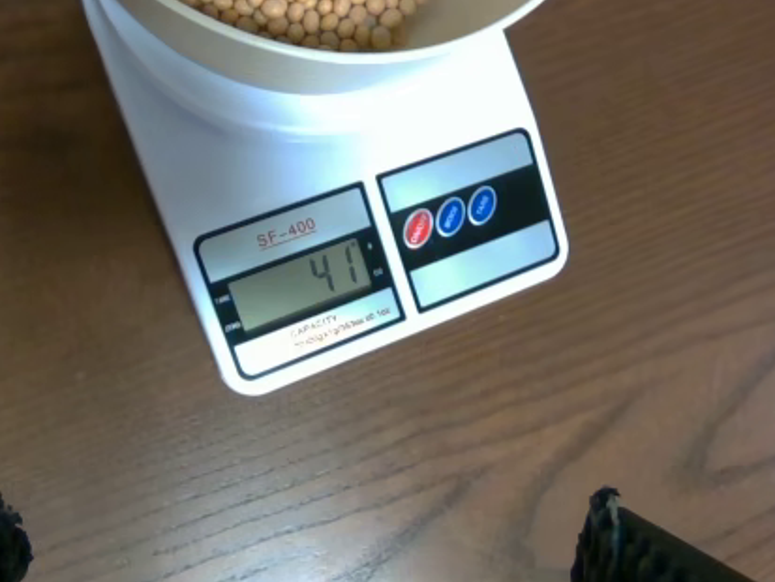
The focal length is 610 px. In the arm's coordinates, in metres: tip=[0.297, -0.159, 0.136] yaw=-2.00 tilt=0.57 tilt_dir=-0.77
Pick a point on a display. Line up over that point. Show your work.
Display: pixel (319, 276)
Spot straight below the gripper: (225, 439)
Error right in the picture ≈ 0.032 m
Error up in the picture ≈ 0.061 m
Picture right, in the arm's axes = (cos(yaw), sin(yaw)) = (cos(-2.00), sin(-2.00)) = (-0.416, -0.909)
Picture up, in the arm's axes = (-sin(yaw), cos(yaw)) = (0.909, -0.416)
Move = error right · picture right + error up · picture up = 0.032 · (-0.416, -0.909) + 0.061 · (0.909, -0.416) = (0.042, -0.054) m
New position = tip + move = (0.297, -0.159) + (0.042, -0.054) = (0.339, -0.213) m
Length of the move = √(0.042² + (-0.054)²) = 0.068 m
Lined up before the move (within 0.02 m)? 0.068 ≥ 0.02, so no
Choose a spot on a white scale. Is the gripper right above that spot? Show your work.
White scale: pixel (361, 226)
Spot straight below the gripper: (225, 439)
Error right in the picture ≈ 0.047 m
Error up in the picture ≈ 0.080 m
Picture right, in the arm's axes = (cos(yaw), sin(yaw)) = (cos(-2.00), sin(-2.00)) = (-0.416, -0.909)
Picture up, in the arm's axes = (-sin(yaw), cos(yaw)) = (0.909, -0.416)
Move = error right · picture right + error up · picture up = 0.047 · (-0.416, -0.909) + 0.080 · (0.909, -0.416) = (0.053, -0.076) m
New position = tip + move = (0.297, -0.159) + (0.053, -0.076) = (0.350, -0.235) m
Length of the move = √(0.053² + (-0.076)²) = 0.093 m
Lined up (within 0.02 m)? 0.093 ≥ 0.02, so no
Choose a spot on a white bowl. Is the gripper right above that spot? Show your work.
White bowl: pixel (265, 62)
Spot straight below the gripper: (225, 439)
Error right in the picture ≈ 0.000 m
Error up in the picture ≈ 0.102 m
Picture right, in the arm's axes = (cos(yaw), sin(yaw)) = (cos(-2.00), sin(-2.00)) = (-0.416, -0.909)
Picture up, in the arm's axes = (-sin(yaw), cos(yaw)) = (0.909, -0.416)
Move = error right · picture right + error up · picture up = 0.000 · (-0.416, -0.909) + 0.102 · (0.909, -0.416) = (0.093, -0.042) m
New position = tip + move = (0.297, -0.159) + (0.093, -0.042) = (0.390, -0.201) m
Length of the move = √(0.093² + (-0.042)²) = 0.102 m
Lined up (within 0.02 m)? 0.102 ≥ 0.02, so no
